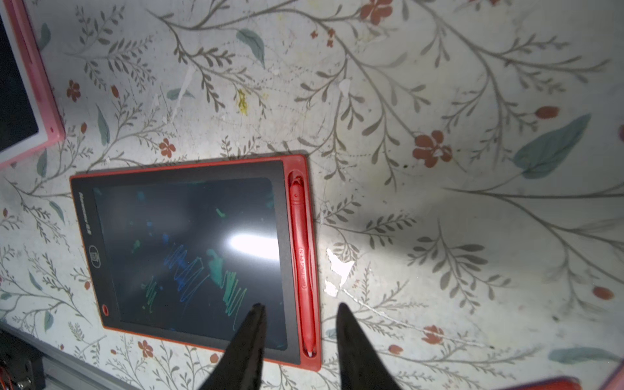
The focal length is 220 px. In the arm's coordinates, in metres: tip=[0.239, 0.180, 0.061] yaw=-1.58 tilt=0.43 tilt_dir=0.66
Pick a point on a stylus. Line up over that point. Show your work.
Stylus: at (297, 195)
Spot straight below the gripper: (325, 263)
Error right in the picture: about -0.017 m
Error up in the picture: about 0.043 m
Picture right, in the arm's axes = (cos(yaw), sin(yaw)) = (cos(-1.58), sin(-1.58)) = (-0.009, -1.000)
Picture up, in the arm's axes = (-sin(yaw), cos(yaw)) = (1.000, -0.009)
Move = error right * picture right + error up * picture up = -0.017 * (-0.009, -1.000) + 0.043 * (1.000, -0.009) = (0.043, 0.017) m
New position = tip + move = (0.239, 0.180) + (0.043, 0.017) = (0.282, 0.197) m
Length of the move = sqrt(0.043^2 + 0.017^2) = 0.046 m
Already lined up (within 0.02 m)? 0.046 >= 0.02, so no
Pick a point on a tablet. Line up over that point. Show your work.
Tablet: at (198, 236)
Spot straight below the gripper: (325, 263)
Error right in the picture: about -0.096 m
Error up in the picture: about 0.010 m
Picture right, in the arm's axes = (cos(yaw), sin(yaw)) = (cos(-1.58), sin(-1.58)) = (-0.009, -1.000)
Picture up, in the arm's axes = (-sin(yaw), cos(yaw)) = (1.000, -0.009)
Move = error right * picture right + error up * picture up = -0.096 * (-0.009, -1.000) + 0.010 * (1.000, -0.009) = (0.011, 0.096) m
New position = tip + move = (0.239, 0.180) + (0.011, 0.096) = (0.250, 0.276) m
Length of the move = sqrt(0.011^2 + 0.096^2) = 0.097 m
Already lined up (within 0.02 m)? 0.097 >= 0.02, so no
